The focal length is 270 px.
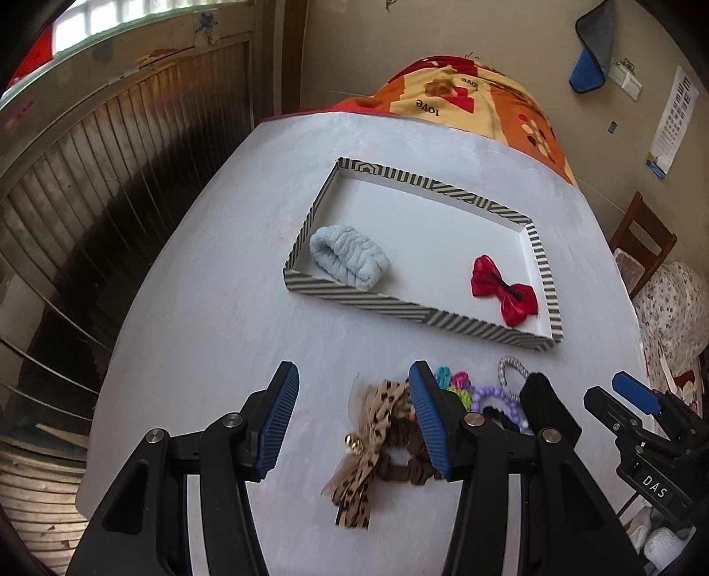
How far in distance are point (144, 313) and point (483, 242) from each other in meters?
0.45

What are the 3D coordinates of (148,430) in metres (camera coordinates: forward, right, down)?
(0.179, -0.195, 0.126)

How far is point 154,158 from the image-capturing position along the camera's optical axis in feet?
1.02

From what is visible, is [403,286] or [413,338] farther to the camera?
[403,286]

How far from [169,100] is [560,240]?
754 millimetres

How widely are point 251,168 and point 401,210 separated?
0.25m

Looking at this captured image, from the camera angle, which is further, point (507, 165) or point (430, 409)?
point (507, 165)

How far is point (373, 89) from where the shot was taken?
0.64 meters

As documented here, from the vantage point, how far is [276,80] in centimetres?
55.6

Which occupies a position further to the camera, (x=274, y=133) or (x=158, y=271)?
(x=274, y=133)

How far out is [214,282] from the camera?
0.27 m

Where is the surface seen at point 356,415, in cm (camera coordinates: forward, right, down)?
(22.3, 0.2, 10.4)

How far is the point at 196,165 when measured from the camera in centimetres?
43.3

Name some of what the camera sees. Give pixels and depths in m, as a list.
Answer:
- red bow clip (503,290): 0.303 m
- light blue scrunchie (350,259): 0.270 m
- leopard-print bow (372,426): 0.205 m
- striped tray (399,306): 0.258 m

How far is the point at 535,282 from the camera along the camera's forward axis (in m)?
0.33

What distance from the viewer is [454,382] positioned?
0.812 feet

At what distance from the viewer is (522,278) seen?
13.46 inches

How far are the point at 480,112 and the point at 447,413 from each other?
628 millimetres
